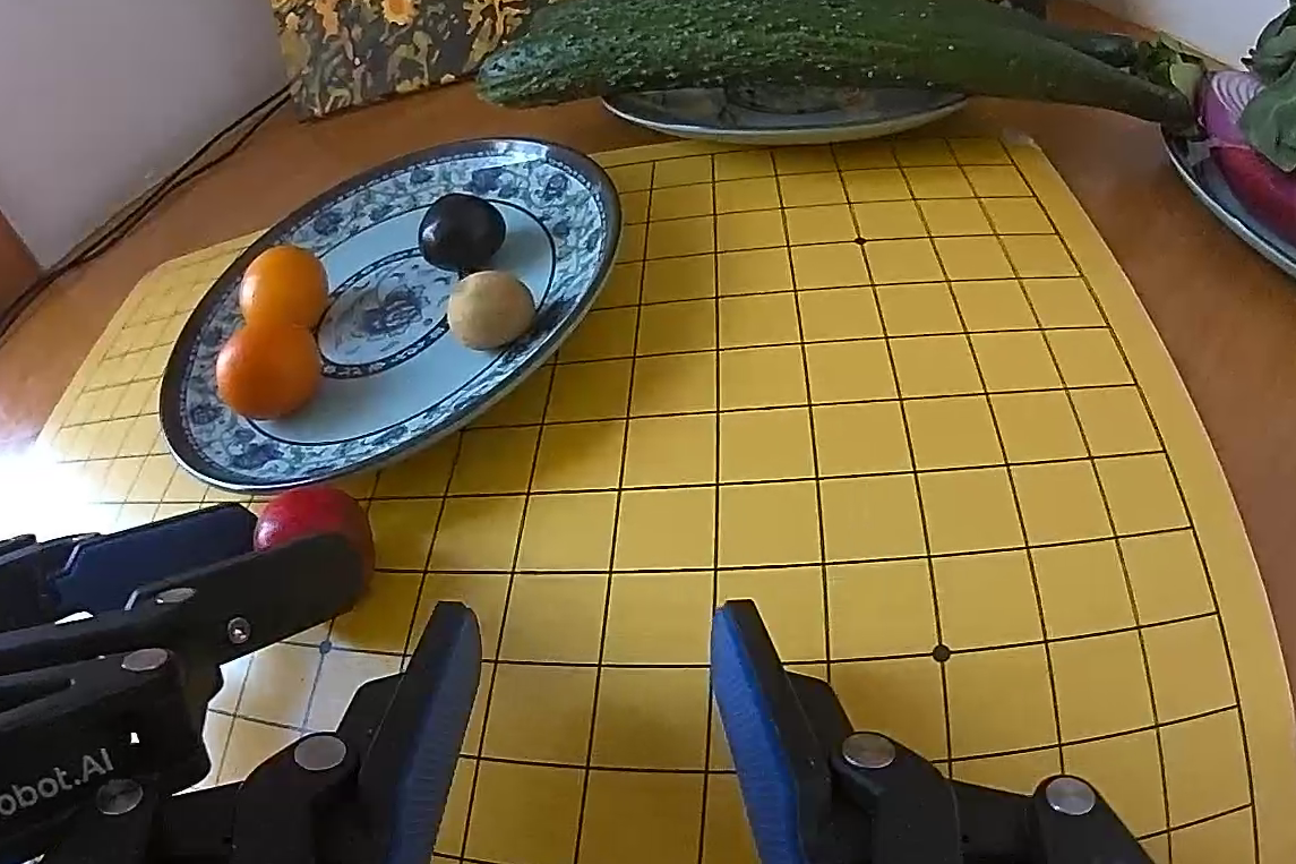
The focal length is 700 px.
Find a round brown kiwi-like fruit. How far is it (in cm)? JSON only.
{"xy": [487, 305], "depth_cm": 18.9}
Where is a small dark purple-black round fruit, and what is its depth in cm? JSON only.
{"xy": [462, 229], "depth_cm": 21.9}
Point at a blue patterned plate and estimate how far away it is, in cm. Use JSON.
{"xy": [400, 382], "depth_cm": 20.5}
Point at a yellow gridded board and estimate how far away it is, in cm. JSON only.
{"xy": [870, 392], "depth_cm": 16.7}
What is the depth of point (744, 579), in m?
0.145
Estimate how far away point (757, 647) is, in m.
0.101
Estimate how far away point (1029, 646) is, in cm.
11.7
